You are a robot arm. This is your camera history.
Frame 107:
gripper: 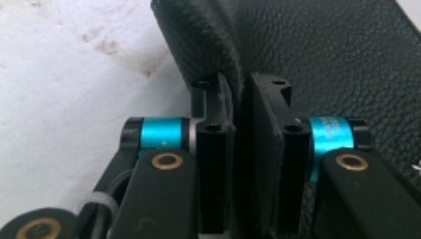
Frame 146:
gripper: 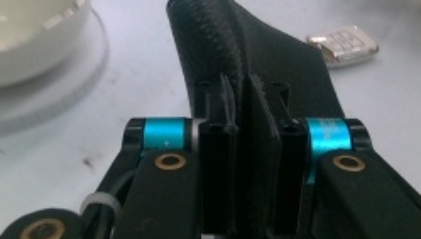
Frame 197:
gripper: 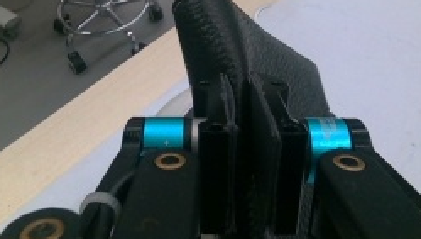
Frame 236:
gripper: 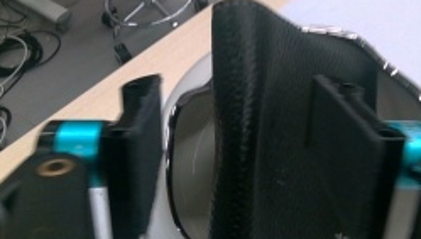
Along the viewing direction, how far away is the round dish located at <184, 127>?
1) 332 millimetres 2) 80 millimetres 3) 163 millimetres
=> 3) 163 millimetres
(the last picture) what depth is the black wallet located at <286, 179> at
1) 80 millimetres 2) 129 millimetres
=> 2) 129 millimetres
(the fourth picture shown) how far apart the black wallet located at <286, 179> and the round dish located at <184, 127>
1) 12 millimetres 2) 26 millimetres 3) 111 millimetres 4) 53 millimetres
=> 4) 53 millimetres
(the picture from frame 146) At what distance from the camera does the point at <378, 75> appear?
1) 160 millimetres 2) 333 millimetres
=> 2) 333 millimetres
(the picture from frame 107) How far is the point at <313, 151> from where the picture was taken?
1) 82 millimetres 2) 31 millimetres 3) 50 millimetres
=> 1) 82 millimetres
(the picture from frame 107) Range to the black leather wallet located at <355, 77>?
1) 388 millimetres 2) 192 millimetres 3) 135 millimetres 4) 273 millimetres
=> 3) 135 millimetres
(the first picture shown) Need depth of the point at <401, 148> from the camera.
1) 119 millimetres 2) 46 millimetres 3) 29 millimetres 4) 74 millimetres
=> 1) 119 millimetres
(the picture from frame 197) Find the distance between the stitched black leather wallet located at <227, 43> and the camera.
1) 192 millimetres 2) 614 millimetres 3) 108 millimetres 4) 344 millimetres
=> 3) 108 millimetres
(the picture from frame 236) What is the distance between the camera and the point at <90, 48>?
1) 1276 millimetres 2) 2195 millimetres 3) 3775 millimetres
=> 1) 1276 millimetres
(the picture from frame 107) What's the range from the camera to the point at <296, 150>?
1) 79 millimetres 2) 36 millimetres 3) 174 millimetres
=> 1) 79 millimetres
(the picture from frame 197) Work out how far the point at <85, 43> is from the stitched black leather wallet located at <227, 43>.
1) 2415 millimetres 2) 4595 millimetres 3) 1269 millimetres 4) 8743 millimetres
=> 3) 1269 millimetres
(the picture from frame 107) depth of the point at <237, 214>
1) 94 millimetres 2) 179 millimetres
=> 1) 94 millimetres
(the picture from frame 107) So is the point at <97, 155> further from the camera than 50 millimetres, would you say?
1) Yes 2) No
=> 1) Yes
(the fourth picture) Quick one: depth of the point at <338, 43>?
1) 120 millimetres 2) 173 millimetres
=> 2) 173 millimetres
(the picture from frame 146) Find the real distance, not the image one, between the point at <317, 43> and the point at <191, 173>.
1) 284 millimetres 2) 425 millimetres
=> 1) 284 millimetres
